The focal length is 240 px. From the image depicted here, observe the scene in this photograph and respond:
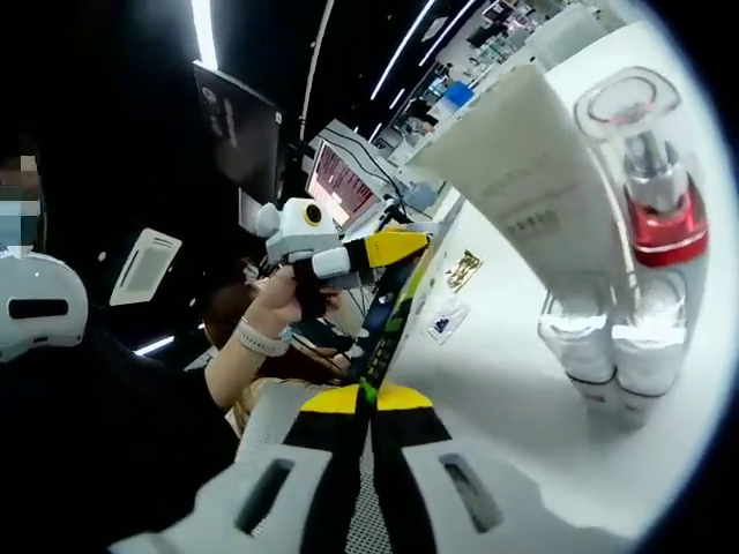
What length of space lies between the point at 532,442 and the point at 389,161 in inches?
156.29

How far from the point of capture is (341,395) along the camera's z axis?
3.68 inches

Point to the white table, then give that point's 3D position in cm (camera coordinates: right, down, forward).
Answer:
[508, 381], at (12.5, 9.4, 17.4)

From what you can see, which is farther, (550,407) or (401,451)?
(550,407)

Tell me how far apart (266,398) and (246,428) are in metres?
0.06

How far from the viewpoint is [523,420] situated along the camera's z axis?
0.443ft

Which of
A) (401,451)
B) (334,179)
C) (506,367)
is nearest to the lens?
(401,451)

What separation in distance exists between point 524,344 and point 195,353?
5295 millimetres

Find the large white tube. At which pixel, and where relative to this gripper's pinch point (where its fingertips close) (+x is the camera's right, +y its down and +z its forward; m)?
(544, 173), offset (0.043, -0.087, -0.072)

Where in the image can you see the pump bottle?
[652, 173]

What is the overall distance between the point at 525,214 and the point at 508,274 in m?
0.23

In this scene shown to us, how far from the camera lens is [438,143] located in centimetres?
7.6

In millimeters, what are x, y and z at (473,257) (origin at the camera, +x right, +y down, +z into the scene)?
(168, -28, 357)

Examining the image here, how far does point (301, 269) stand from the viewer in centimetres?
22.3

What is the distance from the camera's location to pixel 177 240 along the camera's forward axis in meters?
2.24

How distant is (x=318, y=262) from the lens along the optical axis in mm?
204

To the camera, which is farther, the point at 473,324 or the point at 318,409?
the point at 473,324

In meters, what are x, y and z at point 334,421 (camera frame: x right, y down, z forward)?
(-0.012, 0.052, 0.074)

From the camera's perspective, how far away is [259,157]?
1.839ft

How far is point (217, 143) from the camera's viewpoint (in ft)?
2.03
